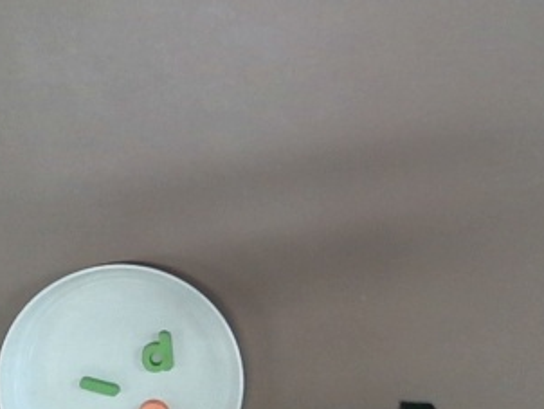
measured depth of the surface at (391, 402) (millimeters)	615
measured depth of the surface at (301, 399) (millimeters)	608
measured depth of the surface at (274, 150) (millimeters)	573
